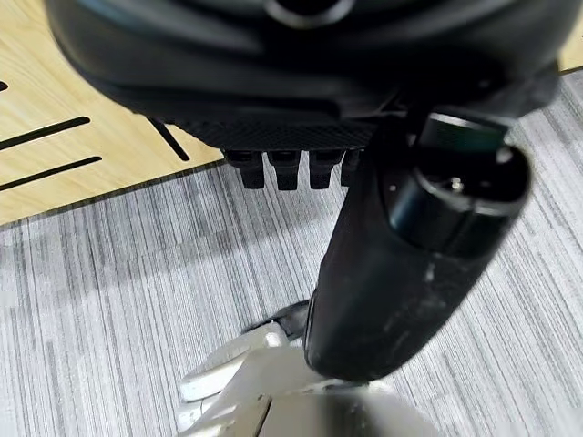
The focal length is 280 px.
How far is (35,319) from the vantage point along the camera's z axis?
578mm

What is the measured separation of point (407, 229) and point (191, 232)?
0.64m

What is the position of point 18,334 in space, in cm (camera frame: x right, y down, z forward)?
(-60.3, 22.2, 56.9)

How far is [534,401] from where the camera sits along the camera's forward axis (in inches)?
21.23

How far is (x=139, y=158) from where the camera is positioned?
0.51 metres

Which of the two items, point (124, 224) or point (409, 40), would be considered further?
point (124, 224)

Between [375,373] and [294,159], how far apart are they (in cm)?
8.8

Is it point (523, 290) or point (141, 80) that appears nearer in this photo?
point (141, 80)

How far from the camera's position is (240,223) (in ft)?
2.07

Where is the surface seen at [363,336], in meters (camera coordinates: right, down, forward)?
(0.014, 0.026, 0.066)

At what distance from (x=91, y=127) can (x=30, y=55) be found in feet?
0.42

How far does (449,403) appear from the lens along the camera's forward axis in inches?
21.15

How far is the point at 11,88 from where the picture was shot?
0.31m

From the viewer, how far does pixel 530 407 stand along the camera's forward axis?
0.54 metres

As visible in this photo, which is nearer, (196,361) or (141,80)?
(141,80)

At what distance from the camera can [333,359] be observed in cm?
7.6

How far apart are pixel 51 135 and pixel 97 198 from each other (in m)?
0.29

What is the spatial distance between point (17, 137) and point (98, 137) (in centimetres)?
9.5

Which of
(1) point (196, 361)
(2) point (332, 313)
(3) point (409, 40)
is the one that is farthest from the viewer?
(1) point (196, 361)

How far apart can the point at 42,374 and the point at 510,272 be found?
1.00 meters

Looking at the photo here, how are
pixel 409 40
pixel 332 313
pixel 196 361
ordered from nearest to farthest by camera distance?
pixel 409 40
pixel 332 313
pixel 196 361

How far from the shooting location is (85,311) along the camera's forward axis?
582mm

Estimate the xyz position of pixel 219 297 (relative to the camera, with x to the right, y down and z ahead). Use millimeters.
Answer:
(-182, 146, 590)
